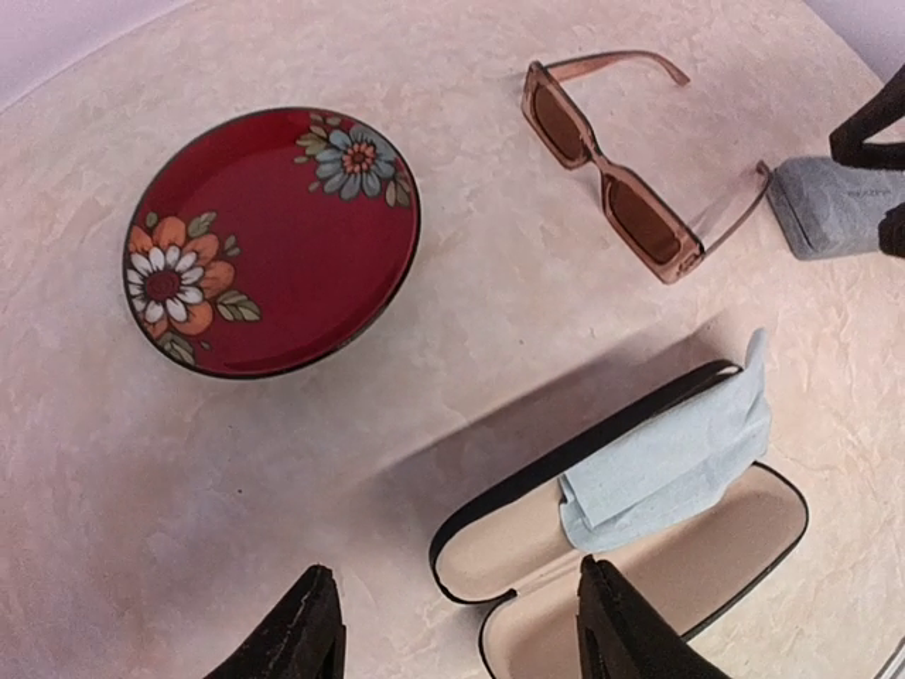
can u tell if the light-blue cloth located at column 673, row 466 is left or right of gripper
right
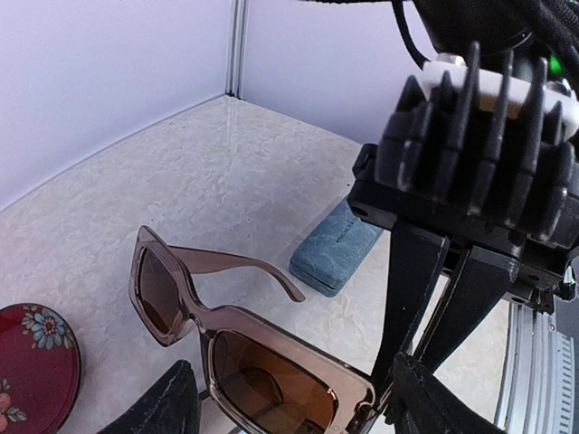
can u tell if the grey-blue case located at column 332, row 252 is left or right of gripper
right
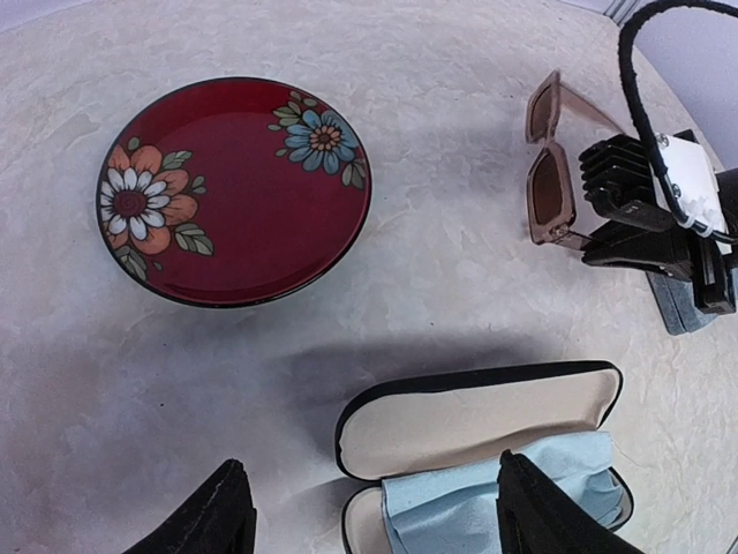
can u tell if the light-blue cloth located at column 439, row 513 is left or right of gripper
right
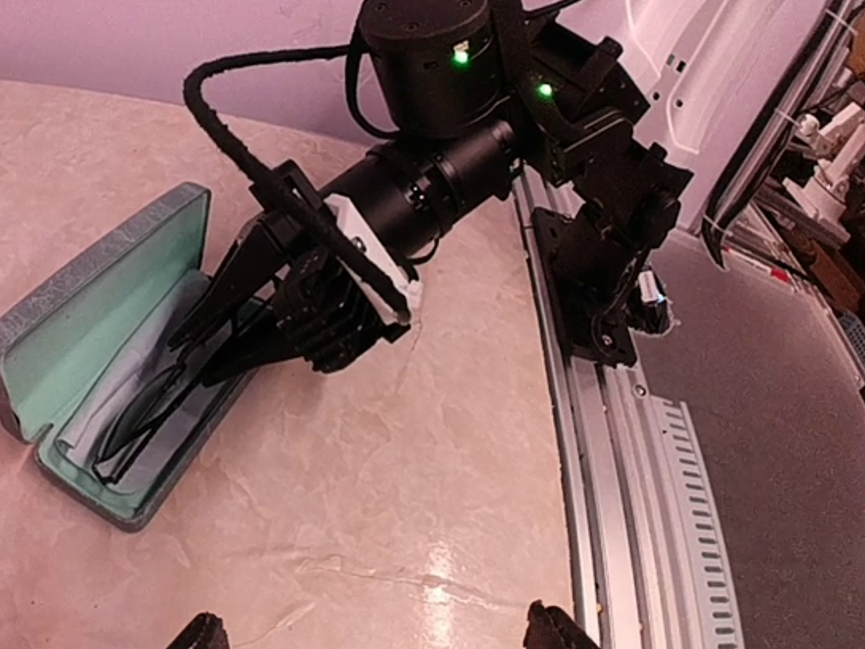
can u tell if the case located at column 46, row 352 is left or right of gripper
left
